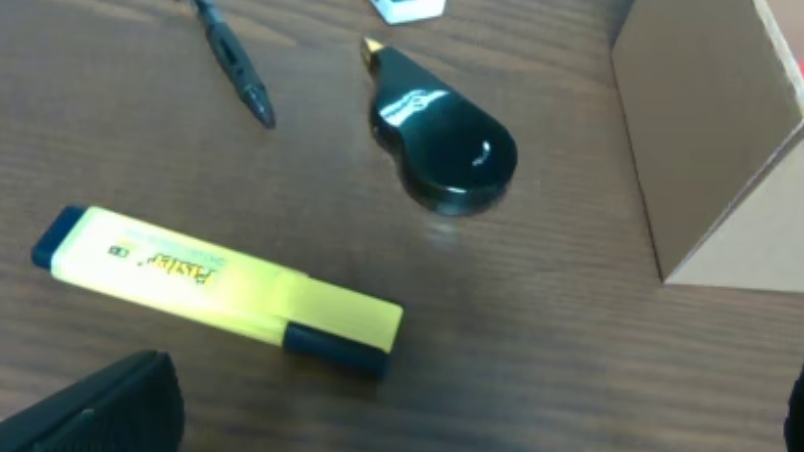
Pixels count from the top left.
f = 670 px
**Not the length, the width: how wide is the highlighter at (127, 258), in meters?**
0.023 m

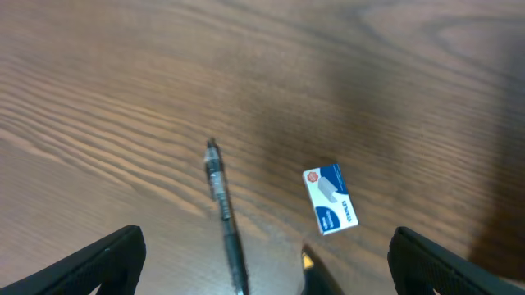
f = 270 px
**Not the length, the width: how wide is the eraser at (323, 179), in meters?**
0.030 m

